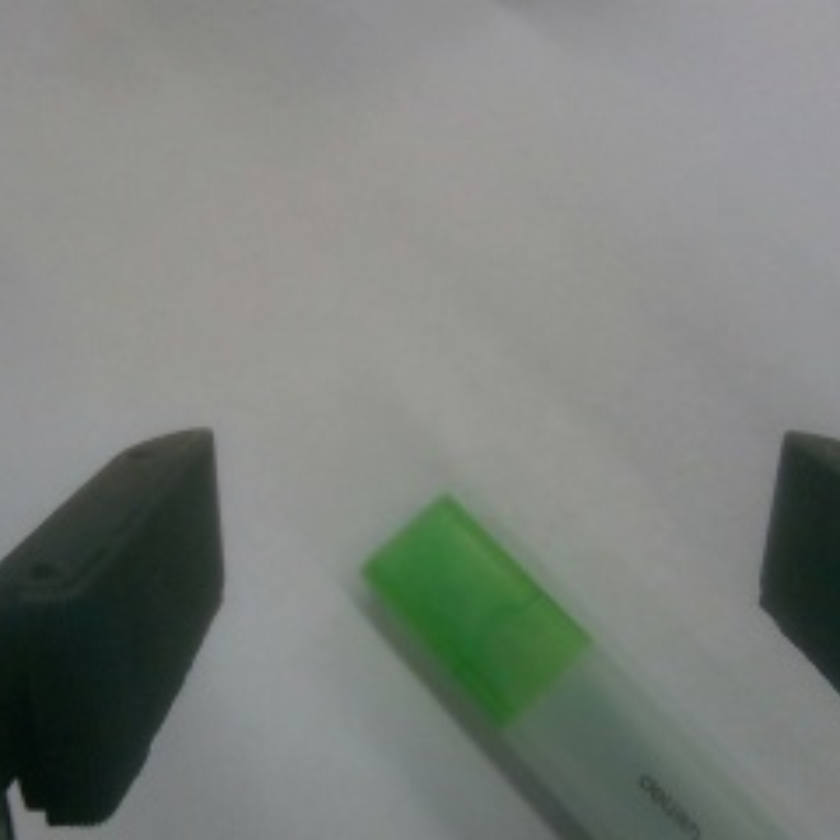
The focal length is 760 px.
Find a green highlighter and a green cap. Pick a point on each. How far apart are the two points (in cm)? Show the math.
Green highlighter: at (631, 768), depth ≈ 13.0 cm
Green cap: at (477, 610), depth ≈ 14.1 cm
Gap in the image plane ≈ 3.5 cm
Depth gap = 14.1 − 13.0 = 1.1 cm
Distance = √(gap in the image plane² + depth gap²) = √(3.5² + 1.1²) = 3.7 cm
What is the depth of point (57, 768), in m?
0.067
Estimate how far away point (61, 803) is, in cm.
6.8
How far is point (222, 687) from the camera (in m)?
0.152
